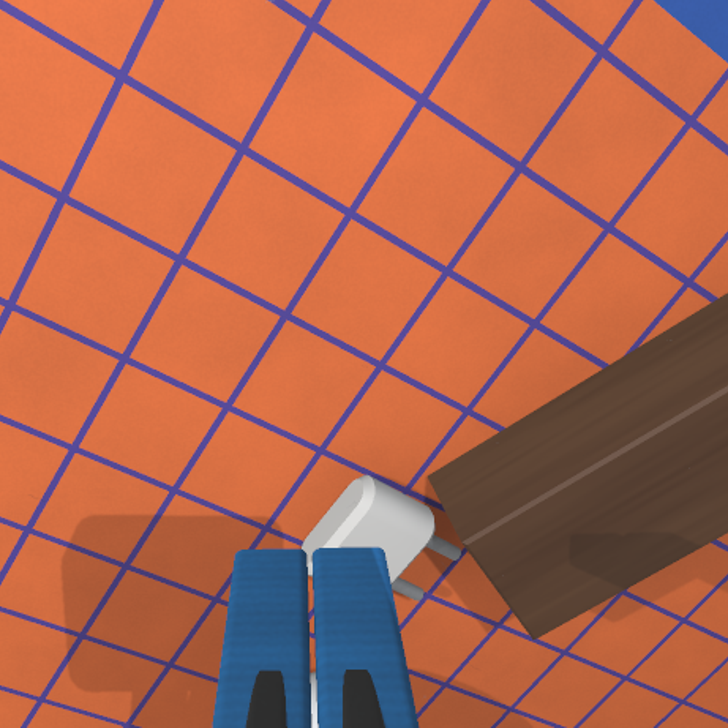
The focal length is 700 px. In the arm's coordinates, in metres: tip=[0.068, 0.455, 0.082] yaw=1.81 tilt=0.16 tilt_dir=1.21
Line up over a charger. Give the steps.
Charger: pixel (382, 526)
Spot straight below the gripper: (258, 333)
Offset right in the picture ≈ 0.031 m
Offset up in the picture ≈ -0.058 m
Picture right, in the arm's axes = (cos(yaw), sin(yaw)) = (cos(1.81), sin(1.81)) = (-0.237, 0.972)
Picture up, in the arm's axes = (-sin(yaw), cos(yaw)) = (-0.972, -0.237)
Move = offset right × picture right + offset up × picture up = 0.031 × (-0.237, 0.972) + (-0.058) × (-0.972, -0.237) = (0.049, 0.044) m
Goal = tip + move = (0.068, 0.455) + (0.049, 0.044) = (0.117, 0.499) m
Length of the move = √(0.049² + 0.044²) = 0.066 m
Lined up before the move (within 0.02 m)? 0.066 ≥ 0.02, so no
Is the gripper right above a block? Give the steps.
Block: pixel (629, 463)
Spot straight below the gripper: (258, 333)
Offset right in the picture ≈ 0.092 m
Offset up in the picture ≈ -0.032 m
Picture right, in the arm's axes = (cos(yaw), sin(yaw)) = (cos(1.81), sin(1.81)) = (-0.237, 0.972)
Picture up, in the arm's axes = (-sin(yaw), cos(yaw)) = (-0.972, -0.237)
Move = offset right × picture right + offset up × picture up = 0.092 × (-0.237, 0.972) + (-0.032) × (-0.972, -0.237) = (0.009, 0.097) m
Goal = tip + move = (0.068, 0.455) + (0.009, 0.097) = (0.077, 0.552) m
Length of the move = √(0.009² + 0.097²) = 0.097 m
Lined up (within 0.02 m)? 0.097 ≥ 0.02, so no
